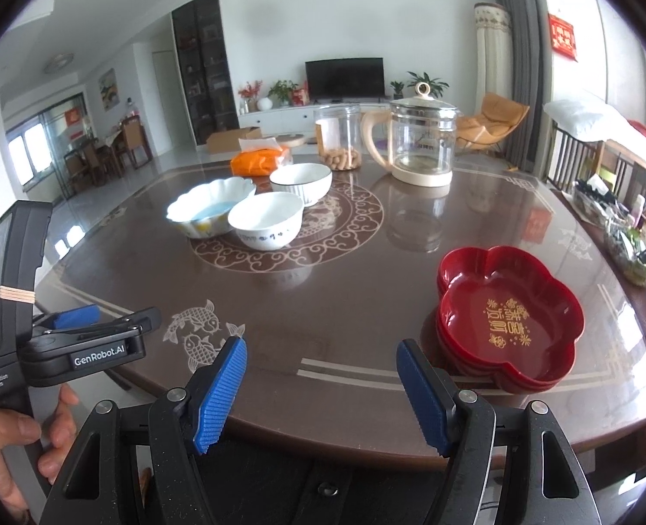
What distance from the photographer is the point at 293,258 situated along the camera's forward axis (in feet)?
1.227

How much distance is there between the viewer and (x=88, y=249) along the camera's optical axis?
0.484 m

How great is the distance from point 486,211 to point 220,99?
137.66 inches

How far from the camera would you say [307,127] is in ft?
9.187

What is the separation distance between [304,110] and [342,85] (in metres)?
0.529

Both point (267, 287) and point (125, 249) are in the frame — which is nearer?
point (267, 287)

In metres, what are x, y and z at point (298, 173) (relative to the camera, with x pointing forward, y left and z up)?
(0.507, 0.049, 0.175)

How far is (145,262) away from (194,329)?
0.222m

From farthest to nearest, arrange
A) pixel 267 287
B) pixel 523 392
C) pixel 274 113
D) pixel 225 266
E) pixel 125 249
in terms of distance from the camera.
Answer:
pixel 274 113 → pixel 125 249 → pixel 225 266 → pixel 267 287 → pixel 523 392

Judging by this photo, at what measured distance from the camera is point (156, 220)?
53.3cm

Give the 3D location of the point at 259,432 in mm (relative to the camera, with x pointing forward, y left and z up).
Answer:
(196, 55, -148)

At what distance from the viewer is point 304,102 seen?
266.5 cm

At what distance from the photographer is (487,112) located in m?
1.778

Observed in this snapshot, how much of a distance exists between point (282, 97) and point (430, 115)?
2902 mm

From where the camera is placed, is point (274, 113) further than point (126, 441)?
Yes

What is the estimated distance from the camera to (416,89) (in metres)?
0.449

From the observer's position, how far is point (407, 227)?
1.350ft
